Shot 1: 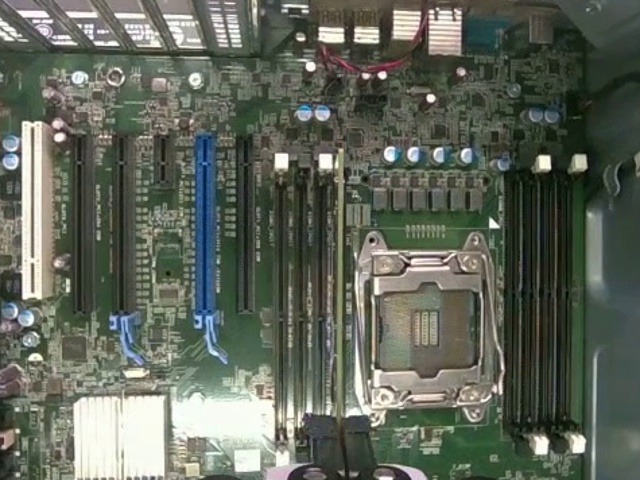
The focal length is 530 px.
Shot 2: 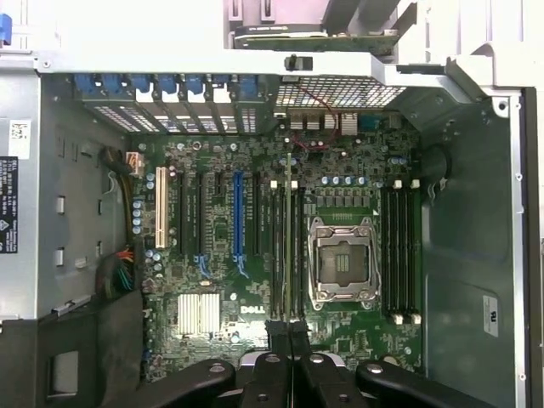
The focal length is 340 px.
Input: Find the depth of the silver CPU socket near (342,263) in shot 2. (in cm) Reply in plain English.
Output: The silver CPU socket near (342,263) in shot 2 sits about 37.0 cm away.
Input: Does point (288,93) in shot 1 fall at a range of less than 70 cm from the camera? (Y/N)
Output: Y
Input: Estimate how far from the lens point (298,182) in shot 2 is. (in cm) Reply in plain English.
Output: 35.4 cm from the camera.
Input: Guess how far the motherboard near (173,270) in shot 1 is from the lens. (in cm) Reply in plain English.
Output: About 27.2 cm from the camera.
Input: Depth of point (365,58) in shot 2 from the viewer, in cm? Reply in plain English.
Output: That's 22.7 cm.
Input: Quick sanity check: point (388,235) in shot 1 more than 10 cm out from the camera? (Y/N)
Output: Y
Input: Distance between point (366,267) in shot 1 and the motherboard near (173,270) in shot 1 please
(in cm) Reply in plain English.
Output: Straight line: 10.0 cm.
